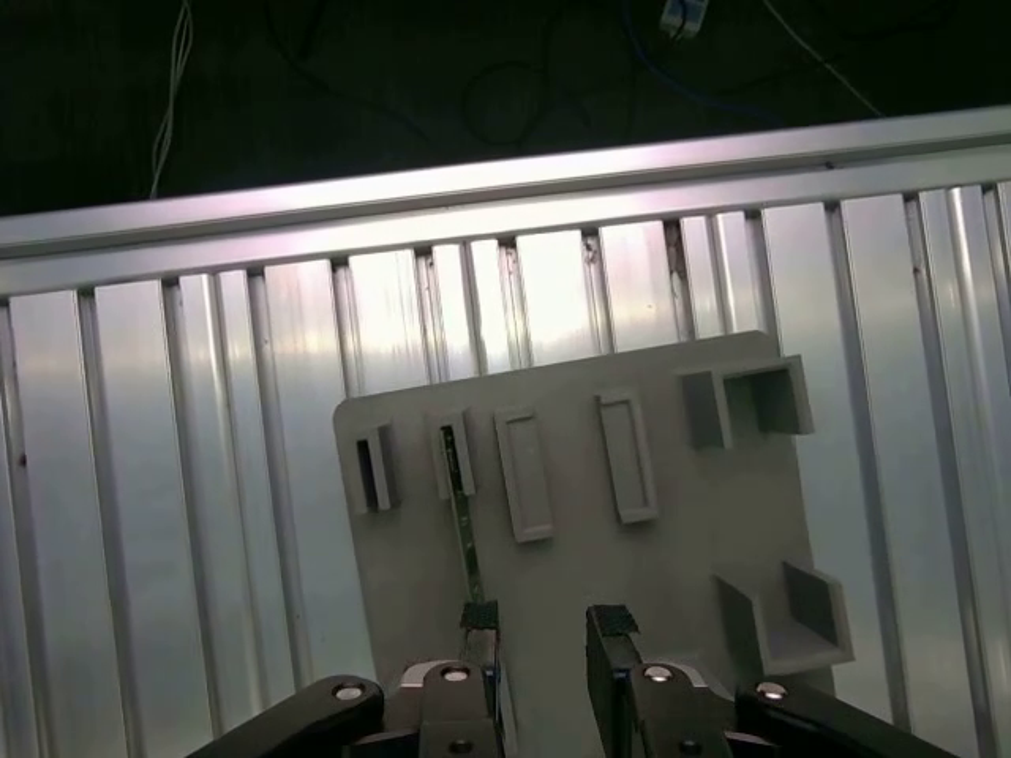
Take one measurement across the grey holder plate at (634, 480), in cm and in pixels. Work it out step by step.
Real span ≈ 20.4 cm
Edge pixels: (365, 596), (802, 520)
Apparent span = sqrt((802 - 365)^2 + (596 - 520)^2) = 444 px
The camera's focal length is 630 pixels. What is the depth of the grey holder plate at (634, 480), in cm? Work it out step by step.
Distance from the camera = focal length * real span / apparent span = 630 * 20.4 / 444 = 28.9 cm
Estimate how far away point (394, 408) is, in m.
0.28
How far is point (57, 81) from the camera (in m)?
1.09
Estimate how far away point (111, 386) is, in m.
0.29
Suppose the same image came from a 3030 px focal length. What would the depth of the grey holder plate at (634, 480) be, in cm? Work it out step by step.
Distance from the camera = focal length * real span / apparent span = 3030 * 20.4 / 444 = 139.2 cm
